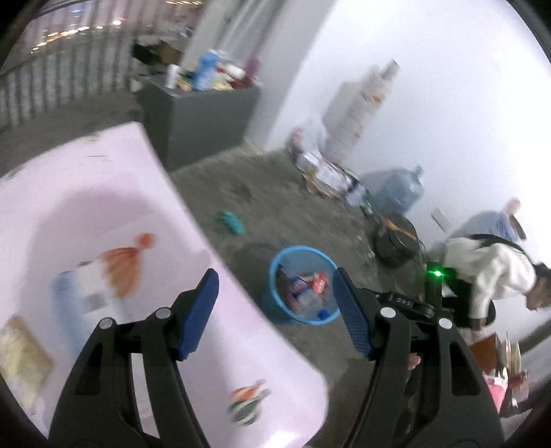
- Estimate how far from the lens the point at column 305, row 118 is. Reply in plain English.
- Its depth is about 1.35 meters.
- What depth would a depth sensor at the camera report for the point at column 391, row 262? Reply in plain English.
- Its depth is about 1.07 meters.
- Is it the point at column 266, row 393 or the point at column 447, row 183 that's closer to the camera? Reply in plain English.
- The point at column 266, row 393 is closest.
- Between the point at column 447, row 183 and the point at column 319, row 50, how far is it? Reply in plain English.
- Roughly 1.19 meters.
- Out of the point at column 444, row 152 and the point at column 319, row 50, which one is the farther away? Reply in plain English.
- The point at column 444, row 152, by depth.
- Need depth of the point at column 147, row 105 from the camera. Reply in plain English.
- That's 0.76 meters.
